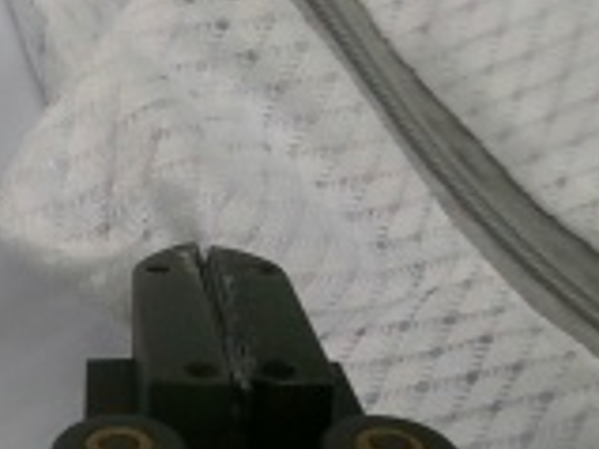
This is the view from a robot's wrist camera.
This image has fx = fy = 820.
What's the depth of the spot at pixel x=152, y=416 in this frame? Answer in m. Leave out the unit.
0.080
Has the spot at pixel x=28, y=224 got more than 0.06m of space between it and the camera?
yes
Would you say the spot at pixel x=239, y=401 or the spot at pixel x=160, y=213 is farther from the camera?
spot at pixel x=160, y=213
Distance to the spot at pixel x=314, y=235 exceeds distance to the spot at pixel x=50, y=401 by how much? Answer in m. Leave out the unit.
0.041
